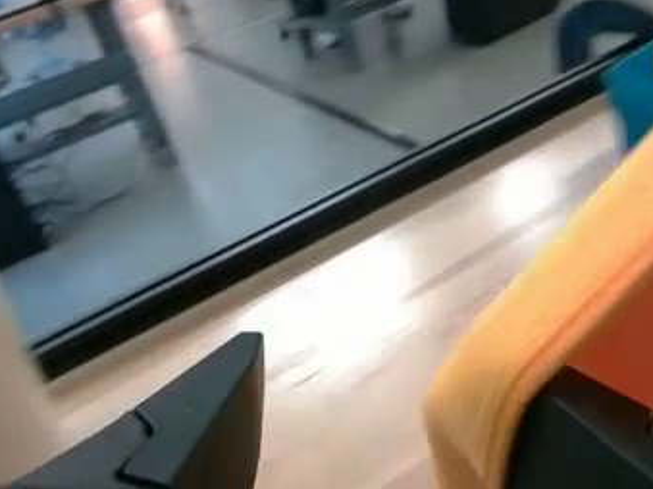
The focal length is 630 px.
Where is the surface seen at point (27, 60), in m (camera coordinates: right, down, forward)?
(-1.369, -0.843, 2.854)

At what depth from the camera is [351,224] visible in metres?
0.41

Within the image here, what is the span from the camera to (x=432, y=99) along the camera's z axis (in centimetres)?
284.2

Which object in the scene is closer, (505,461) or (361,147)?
(505,461)

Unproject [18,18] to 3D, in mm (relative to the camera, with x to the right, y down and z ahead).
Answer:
(-1281, -940, 2586)

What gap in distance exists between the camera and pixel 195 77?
3936mm

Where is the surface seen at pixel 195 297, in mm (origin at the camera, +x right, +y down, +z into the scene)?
(-79, 32, 378)

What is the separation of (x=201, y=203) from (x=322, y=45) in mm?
1753

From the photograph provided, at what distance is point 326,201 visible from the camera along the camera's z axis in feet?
1.36

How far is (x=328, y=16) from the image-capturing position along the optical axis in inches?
134.75

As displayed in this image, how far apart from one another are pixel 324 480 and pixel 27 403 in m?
0.12

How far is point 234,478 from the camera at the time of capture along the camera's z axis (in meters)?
0.08

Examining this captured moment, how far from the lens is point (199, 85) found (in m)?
3.83

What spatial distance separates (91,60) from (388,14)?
1.87 meters

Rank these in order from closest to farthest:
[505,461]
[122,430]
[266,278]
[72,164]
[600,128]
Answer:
1. [122,430]
2. [505,461]
3. [266,278]
4. [600,128]
5. [72,164]

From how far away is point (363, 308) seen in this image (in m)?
0.33

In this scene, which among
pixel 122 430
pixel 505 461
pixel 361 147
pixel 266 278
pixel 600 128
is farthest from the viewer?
pixel 361 147

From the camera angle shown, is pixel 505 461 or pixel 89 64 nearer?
pixel 505 461

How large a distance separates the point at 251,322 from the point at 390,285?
0.08 m

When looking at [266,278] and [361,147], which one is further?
[361,147]

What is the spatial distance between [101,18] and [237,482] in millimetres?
3159

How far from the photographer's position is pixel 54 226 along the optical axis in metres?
2.81

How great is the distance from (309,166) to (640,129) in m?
2.32
